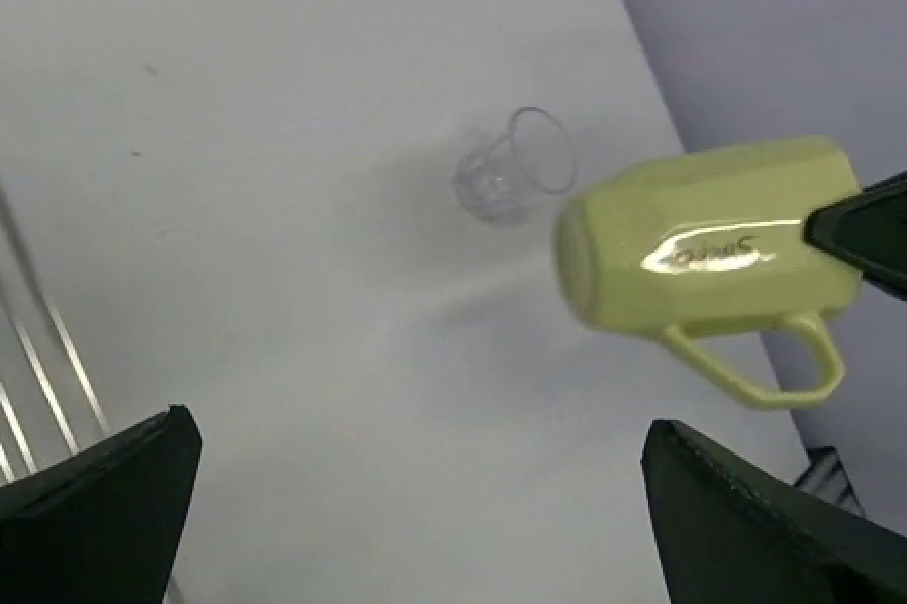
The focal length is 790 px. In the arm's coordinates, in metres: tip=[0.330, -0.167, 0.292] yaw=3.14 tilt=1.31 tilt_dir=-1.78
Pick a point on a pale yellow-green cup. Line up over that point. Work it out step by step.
Pale yellow-green cup: pixel (683, 251)
Going straight down, the gripper lands at: (58, 544)
Error right in the image ≈ 0.160 m
Error up in the image ≈ 0.108 m
Image right, in the arm's axes = (cos(yaw), sin(yaw)) = (cos(3.14), sin(3.14)) = (-1.000, 0.002)
Image up, in the arm's axes = (-sin(yaw), cos(yaw)) = (-0.002, -1.000)
Move = error right · image right + error up · image up = 0.160 · (-1.000, 0.002) + 0.108 · (-0.002, -1.000) = (-0.160, -0.108) m
Goal = tip + move = (0.330, -0.167) + (-0.160, -0.108) = (0.170, -0.275) m
Distance to move = √((-0.160)² + (-0.108)²) = 0.193 m
Lined up already (within 0.02 m)? 0.193 ≥ 0.02, so no
